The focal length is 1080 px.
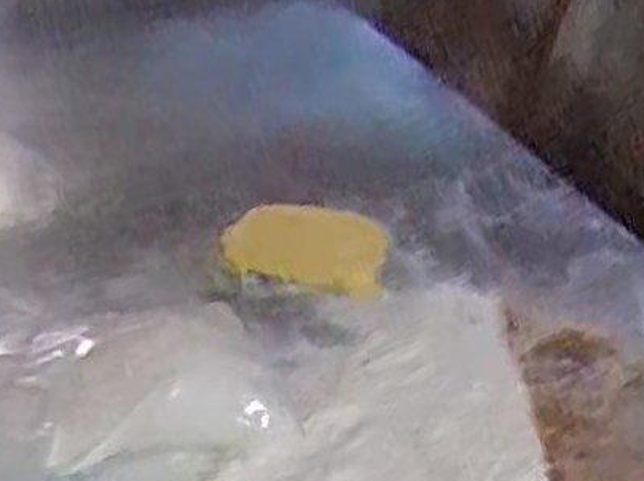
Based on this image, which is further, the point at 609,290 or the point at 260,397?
the point at 609,290

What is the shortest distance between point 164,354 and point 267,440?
0.255 ft

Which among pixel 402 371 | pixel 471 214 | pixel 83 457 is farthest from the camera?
pixel 471 214

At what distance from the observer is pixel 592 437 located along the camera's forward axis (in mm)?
671

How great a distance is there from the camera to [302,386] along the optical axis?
65.5 cm

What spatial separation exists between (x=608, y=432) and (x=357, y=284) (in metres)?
0.197

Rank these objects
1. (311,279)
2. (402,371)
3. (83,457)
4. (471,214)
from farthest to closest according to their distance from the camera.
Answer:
(471,214)
(311,279)
(402,371)
(83,457)

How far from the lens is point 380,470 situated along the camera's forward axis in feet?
2.030

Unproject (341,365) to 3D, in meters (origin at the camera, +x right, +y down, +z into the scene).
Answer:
(0.013, 0.079, 0.677)

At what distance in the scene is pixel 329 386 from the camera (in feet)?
2.157

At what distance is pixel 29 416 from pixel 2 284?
0.188 meters

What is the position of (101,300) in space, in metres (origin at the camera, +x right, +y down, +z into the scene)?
(-0.154, 0.042, 0.750)

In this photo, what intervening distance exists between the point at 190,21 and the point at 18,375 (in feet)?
1.639

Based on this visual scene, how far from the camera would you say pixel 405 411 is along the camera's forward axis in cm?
65.2

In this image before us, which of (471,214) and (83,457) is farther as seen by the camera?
(471,214)

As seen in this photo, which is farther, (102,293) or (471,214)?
(471,214)

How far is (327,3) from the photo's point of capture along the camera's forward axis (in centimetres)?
92.5

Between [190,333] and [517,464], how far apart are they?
0.682 feet

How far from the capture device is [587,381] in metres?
0.710

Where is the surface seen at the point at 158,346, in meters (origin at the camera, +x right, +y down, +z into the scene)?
(-0.092, 0.060, 0.606)

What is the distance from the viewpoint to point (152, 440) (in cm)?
61.5

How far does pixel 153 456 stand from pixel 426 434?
16.1 centimetres

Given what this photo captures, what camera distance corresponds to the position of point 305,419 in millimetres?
636
